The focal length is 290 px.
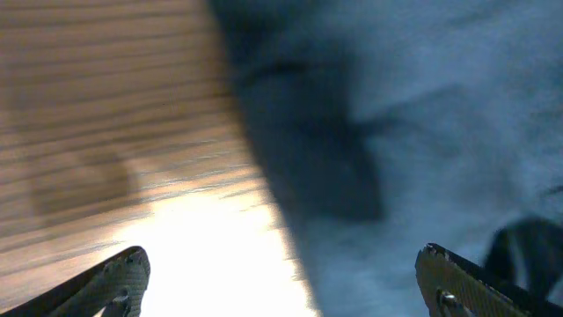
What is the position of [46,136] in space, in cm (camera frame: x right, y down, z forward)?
(-8.7, -0.8, 10.4)

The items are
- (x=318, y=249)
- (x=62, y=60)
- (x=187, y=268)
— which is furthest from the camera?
(x=318, y=249)

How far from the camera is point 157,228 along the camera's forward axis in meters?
0.12

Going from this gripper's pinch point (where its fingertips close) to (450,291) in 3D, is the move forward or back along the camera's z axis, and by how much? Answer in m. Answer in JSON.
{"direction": "back", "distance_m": 0.018}

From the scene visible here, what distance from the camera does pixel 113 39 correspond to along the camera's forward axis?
109 mm

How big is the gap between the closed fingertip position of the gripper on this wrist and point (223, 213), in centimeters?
4.6

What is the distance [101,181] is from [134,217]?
0.75 inches

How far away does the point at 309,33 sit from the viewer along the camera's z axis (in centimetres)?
13.8

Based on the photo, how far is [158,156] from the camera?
4.69 inches

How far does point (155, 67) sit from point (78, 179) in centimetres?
5.3

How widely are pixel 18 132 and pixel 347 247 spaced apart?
154mm

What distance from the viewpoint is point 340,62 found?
0.477 feet

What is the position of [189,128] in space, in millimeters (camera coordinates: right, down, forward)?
(-40, -13, 123)

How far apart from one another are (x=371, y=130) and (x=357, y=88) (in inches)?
0.96

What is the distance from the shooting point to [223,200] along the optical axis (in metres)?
0.13

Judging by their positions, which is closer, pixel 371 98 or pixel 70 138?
pixel 70 138

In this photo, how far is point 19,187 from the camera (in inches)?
4.03

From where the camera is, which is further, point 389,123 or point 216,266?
point 389,123

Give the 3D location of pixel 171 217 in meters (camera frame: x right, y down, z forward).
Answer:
(-0.049, 0.025, 0.123)

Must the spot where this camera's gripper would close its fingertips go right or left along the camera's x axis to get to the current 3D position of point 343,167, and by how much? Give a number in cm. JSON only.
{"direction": "right", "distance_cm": 3.3}

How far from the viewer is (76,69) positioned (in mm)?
105

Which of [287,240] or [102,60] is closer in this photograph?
[102,60]

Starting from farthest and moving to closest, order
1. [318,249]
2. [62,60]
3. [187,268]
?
[318,249], [187,268], [62,60]

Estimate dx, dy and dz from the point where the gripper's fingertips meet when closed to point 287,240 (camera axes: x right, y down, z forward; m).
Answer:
(0.003, 0.008, 0.051)

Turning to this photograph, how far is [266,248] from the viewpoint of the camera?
5.59 inches

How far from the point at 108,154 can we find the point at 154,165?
0.02 meters
